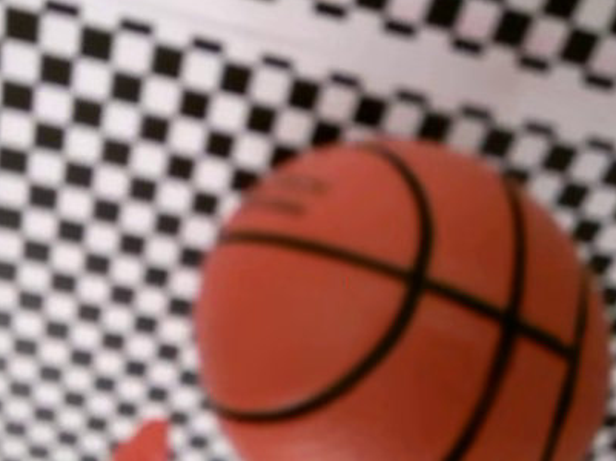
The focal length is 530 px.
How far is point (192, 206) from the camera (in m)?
0.11
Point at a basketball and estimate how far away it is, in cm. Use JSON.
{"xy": [403, 343], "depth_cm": 5.9}
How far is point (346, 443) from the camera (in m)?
0.06
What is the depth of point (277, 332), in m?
0.07
